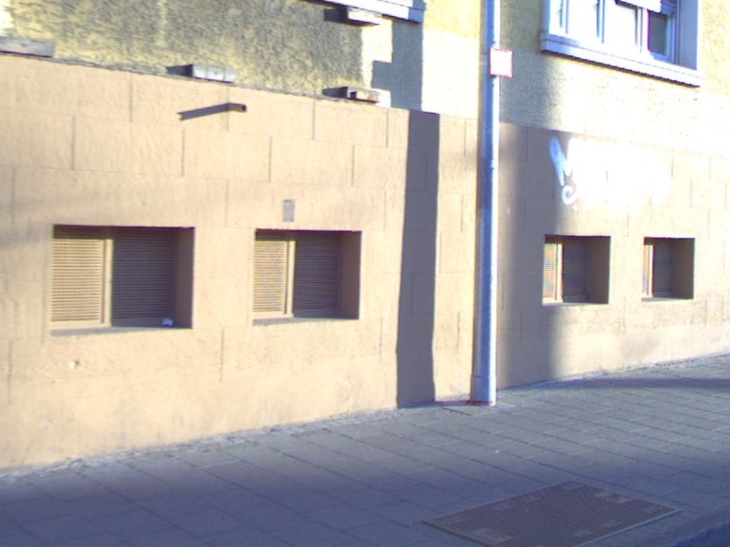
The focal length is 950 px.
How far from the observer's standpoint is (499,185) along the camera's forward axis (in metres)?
7.31

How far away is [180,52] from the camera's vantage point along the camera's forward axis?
5710 millimetres

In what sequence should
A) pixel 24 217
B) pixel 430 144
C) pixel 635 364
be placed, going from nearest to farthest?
pixel 24 217 → pixel 430 144 → pixel 635 364

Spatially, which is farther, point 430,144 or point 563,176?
point 563,176

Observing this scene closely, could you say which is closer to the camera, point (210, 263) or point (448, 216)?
point (210, 263)

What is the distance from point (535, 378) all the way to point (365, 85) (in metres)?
3.02

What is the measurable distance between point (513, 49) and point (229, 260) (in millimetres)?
3378

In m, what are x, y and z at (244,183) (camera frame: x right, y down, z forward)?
(-0.77, -0.56, 6.01)

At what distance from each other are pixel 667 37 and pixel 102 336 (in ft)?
24.1

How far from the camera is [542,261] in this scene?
27.1 feet

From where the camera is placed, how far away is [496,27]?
23.8 feet

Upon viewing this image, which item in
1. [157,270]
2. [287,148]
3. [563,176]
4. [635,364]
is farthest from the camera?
[635,364]

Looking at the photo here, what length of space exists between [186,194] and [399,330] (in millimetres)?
2103

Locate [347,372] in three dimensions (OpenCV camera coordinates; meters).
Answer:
(-0.13, 0.66, 6.73)

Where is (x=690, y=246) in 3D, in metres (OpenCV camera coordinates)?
(3.39, -0.29, 10.25)

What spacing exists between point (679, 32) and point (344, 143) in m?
5.18

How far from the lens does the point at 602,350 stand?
8996 mm

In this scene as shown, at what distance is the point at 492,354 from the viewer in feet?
24.1

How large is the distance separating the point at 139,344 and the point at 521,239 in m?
3.70

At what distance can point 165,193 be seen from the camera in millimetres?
5614

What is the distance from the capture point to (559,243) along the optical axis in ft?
28.9

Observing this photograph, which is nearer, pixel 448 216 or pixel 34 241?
pixel 34 241

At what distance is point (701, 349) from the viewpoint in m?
10.2
